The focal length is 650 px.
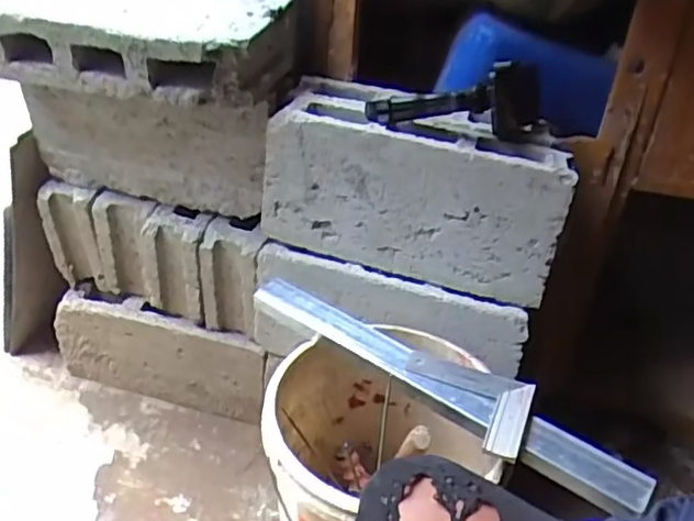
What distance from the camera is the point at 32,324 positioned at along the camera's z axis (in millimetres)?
1255

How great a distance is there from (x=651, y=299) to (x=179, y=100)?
87.8 cm

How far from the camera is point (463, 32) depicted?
102.9cm

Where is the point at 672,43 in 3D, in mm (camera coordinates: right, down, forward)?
(456, -304, 911)

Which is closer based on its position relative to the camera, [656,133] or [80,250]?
[656,133]

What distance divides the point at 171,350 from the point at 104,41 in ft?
1.78

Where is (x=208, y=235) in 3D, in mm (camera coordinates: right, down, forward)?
(-214, -38, 1004)

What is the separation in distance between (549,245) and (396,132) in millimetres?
245

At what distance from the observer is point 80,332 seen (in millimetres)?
1172

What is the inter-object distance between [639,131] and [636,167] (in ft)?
0.18

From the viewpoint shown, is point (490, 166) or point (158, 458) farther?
point (158, 458)

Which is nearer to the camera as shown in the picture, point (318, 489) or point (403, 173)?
point (318, 489)

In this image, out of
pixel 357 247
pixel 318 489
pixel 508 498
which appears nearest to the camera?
pixel 508 498

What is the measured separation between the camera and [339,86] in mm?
992

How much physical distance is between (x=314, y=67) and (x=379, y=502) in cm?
73.0

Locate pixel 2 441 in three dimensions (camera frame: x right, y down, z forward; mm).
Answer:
(-596, 313, 1126)

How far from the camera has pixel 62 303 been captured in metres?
1.14

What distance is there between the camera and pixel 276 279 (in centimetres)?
92.3

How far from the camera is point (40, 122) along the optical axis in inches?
39.19

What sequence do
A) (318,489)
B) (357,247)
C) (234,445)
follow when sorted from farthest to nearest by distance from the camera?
(234,445), (357,247), (318,489)

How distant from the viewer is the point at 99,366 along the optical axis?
1.22 metres

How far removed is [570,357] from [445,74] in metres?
0.57

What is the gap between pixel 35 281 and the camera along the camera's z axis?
118.6 centimetres
